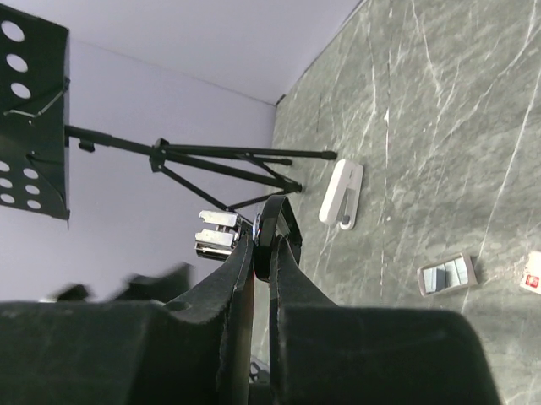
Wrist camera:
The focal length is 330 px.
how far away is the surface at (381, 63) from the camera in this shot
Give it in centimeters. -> The camera is 54.4 centimeters from the surface at (381, 63).
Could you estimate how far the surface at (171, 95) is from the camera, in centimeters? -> The camera is 96.0 centimeters from the surface at (171, 95).
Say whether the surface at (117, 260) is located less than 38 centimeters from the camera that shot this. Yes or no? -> No.
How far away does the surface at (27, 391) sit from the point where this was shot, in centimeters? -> 2.9 centimeters, roughly.
